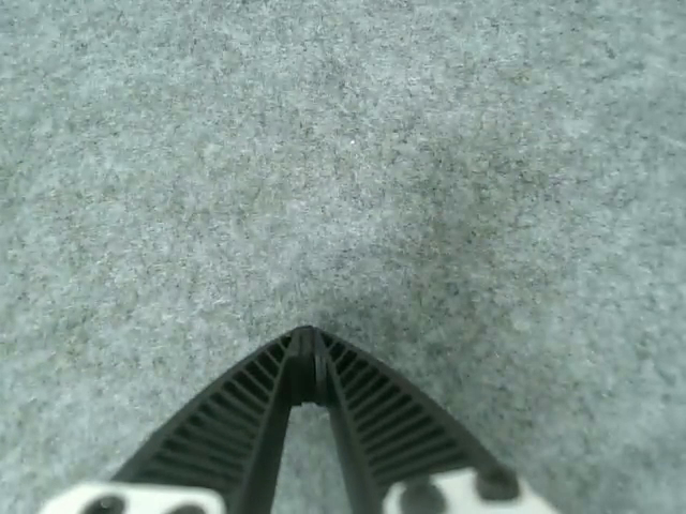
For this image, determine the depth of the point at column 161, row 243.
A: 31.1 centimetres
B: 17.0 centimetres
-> B: 17.0 centimetres
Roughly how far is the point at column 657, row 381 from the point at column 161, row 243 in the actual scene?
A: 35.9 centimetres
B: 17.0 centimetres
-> B: 17.0 centimetres
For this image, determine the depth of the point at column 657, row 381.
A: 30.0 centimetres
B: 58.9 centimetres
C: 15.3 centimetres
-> C: 15.3 centimetres
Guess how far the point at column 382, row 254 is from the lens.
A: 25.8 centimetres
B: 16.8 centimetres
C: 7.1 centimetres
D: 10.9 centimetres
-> B: 16.8 centimetres
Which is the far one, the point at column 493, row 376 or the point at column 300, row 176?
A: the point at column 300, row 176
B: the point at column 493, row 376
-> A: the point at column 300, row 176
